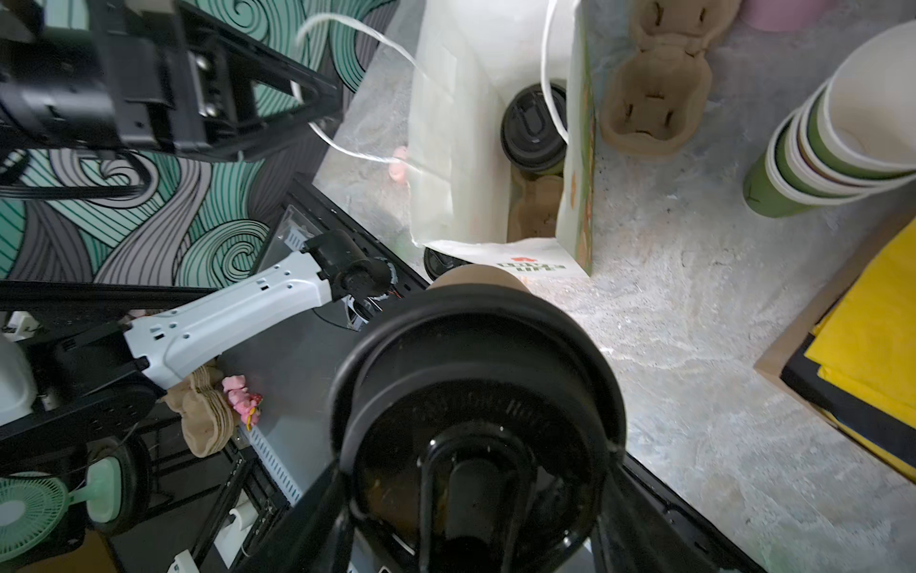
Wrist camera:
(1) What would a ruler say the lid near (532, 142) is, lengthwise?
a: 81 millimeters b: 129 millimeters
Solution: a
(2) What's the range from the camera to the lid near (532, 142)?
a: 105 millimeters b: 353 millimeters c: 192 millimeters
Solution: b
